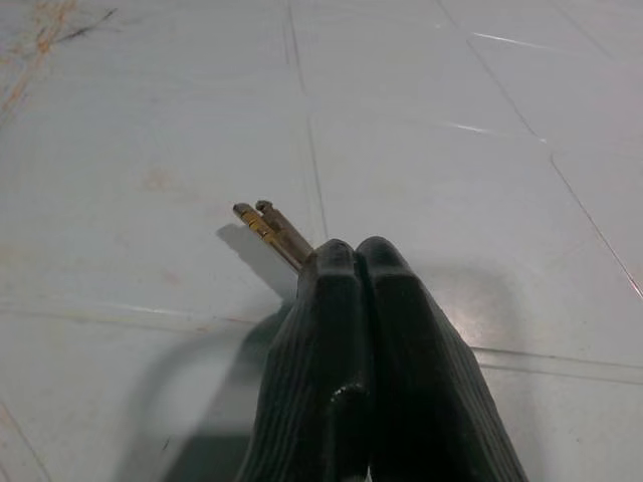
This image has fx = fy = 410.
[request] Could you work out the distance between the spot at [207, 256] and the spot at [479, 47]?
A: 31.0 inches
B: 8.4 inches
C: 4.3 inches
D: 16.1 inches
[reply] B
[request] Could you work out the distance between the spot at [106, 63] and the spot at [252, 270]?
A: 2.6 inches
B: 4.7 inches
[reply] B
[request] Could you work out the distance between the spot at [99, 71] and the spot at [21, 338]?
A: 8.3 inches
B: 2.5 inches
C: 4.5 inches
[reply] C
